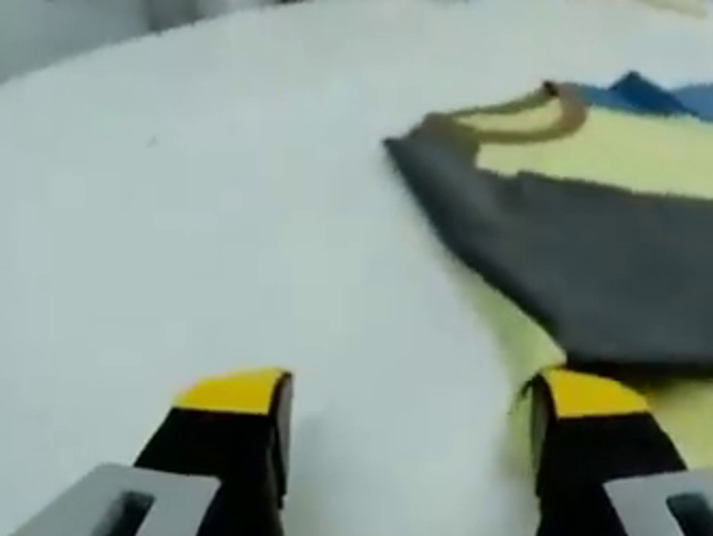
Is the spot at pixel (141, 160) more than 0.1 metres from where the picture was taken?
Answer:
yep
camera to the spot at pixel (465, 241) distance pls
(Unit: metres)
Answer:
Roughly 0.189 metres.
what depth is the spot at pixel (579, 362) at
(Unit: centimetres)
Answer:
13.7 centimetres from the camera.
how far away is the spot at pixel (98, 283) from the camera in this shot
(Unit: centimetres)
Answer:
It's roughly 20.0 centimetres from the lens.
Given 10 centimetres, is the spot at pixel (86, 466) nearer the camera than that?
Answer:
nope
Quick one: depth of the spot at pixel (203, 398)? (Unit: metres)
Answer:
That's 0.102 metres.
